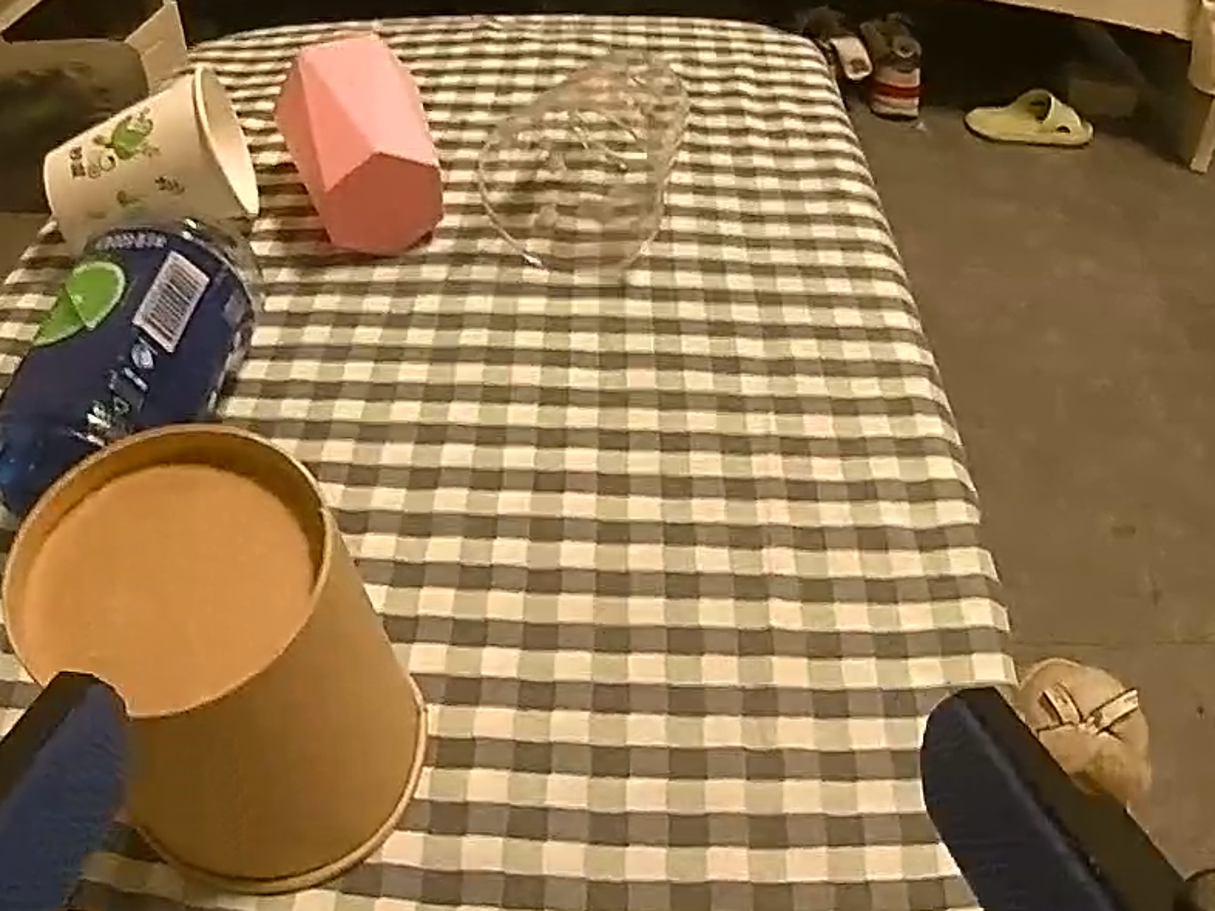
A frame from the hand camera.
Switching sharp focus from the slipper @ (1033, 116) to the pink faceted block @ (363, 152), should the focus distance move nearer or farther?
nearer
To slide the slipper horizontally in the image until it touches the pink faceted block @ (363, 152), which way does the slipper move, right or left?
left
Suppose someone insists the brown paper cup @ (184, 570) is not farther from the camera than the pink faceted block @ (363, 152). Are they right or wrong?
right
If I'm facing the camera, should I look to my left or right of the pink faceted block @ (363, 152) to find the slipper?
left
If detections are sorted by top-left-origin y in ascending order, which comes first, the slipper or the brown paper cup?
the slipper
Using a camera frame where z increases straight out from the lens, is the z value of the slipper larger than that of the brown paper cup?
yes
